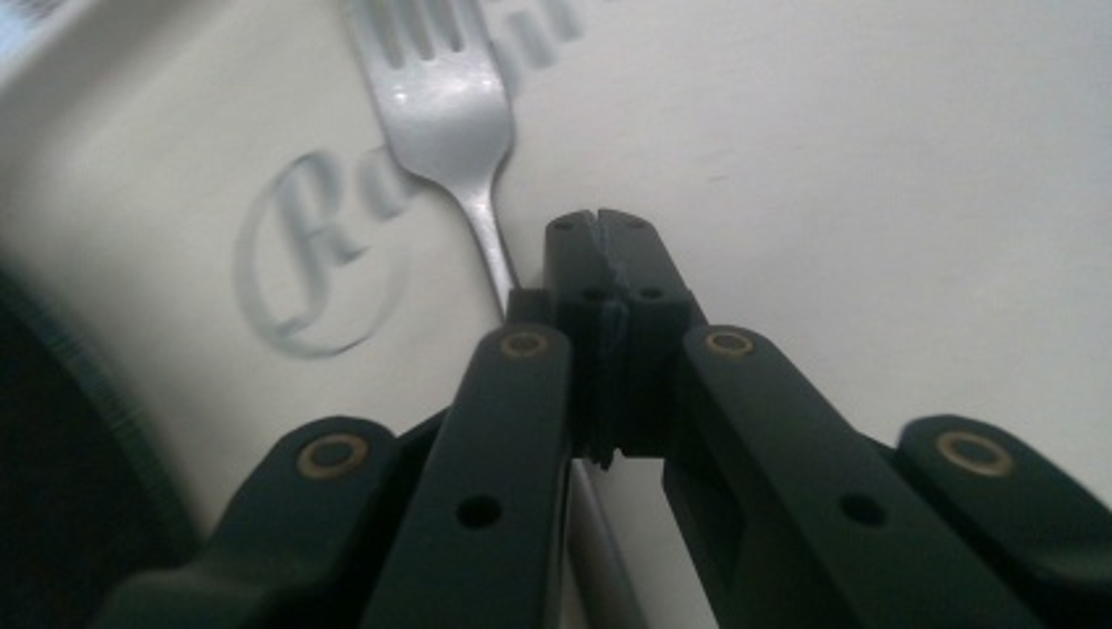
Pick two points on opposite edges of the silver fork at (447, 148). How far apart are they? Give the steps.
Actual size ~ 2.2 cm
Endpoints: (399, 163), (512, 130)
Size in the image = sqrt((512 - 399)**2 + (163 - 130)**2) = 118 px
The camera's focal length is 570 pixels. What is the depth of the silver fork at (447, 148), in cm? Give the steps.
Distance = focal length * actual size / size in the image = 570 * 2.2 / 118 = 10.6 cm
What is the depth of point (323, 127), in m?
0.105
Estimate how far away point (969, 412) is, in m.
0.119
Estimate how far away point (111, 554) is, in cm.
8.6
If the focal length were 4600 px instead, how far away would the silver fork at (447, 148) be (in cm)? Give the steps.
Distance = focal length * actual size / size in the image = 4600 * 2.2 / 118 = 85.8 cm
